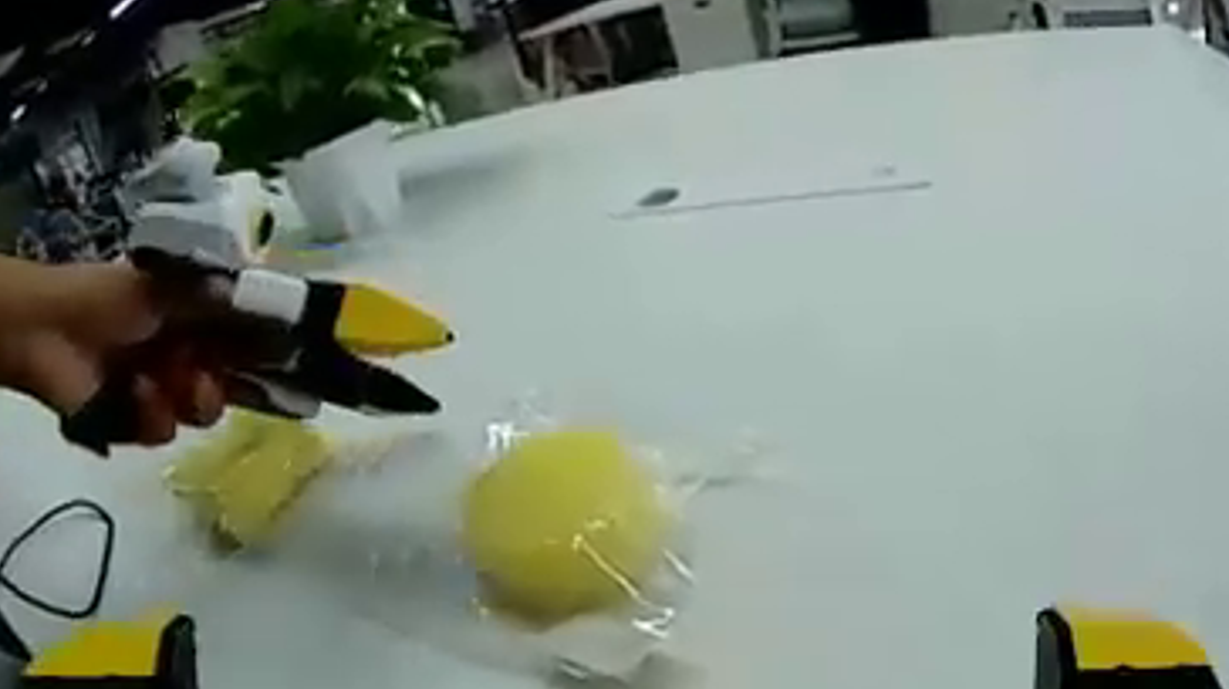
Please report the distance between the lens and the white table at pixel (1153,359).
28.4 centimeters

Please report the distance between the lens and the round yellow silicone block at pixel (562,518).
27.1 centimeters

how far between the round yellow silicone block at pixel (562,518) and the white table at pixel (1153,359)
29.8 centimeters

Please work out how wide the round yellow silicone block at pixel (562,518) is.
8.6 centimeters

